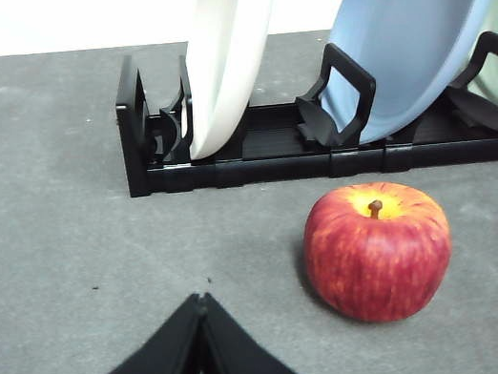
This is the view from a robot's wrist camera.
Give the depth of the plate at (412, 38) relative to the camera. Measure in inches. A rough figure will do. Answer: 14 in
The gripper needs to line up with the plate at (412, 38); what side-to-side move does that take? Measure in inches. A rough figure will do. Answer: 7 in to the right
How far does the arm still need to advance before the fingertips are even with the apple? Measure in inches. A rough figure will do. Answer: 4 in
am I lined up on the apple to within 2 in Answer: No
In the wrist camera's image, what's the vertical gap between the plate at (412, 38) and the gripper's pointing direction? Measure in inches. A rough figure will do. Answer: 3 in up
